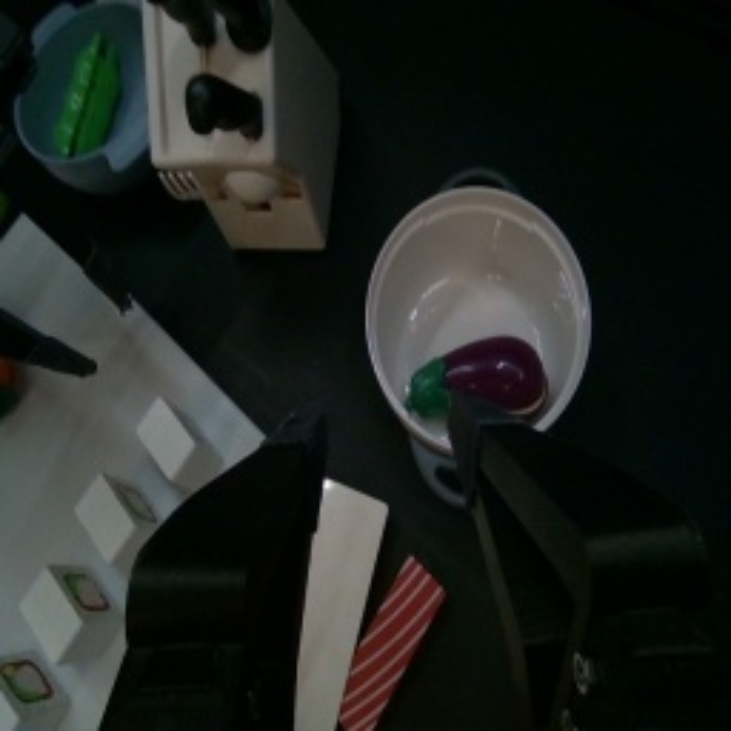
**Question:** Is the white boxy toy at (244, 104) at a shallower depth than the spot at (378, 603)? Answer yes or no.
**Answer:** Yes

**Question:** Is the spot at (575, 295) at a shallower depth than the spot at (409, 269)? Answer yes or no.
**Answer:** Yes

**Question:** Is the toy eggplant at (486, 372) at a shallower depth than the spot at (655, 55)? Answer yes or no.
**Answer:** Yes

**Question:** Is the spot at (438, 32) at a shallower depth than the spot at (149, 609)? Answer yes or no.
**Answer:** No

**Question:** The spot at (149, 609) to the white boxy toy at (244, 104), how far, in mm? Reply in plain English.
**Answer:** They're about 169 mm apart.

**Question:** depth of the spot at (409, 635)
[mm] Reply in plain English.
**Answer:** 233 mm or so.

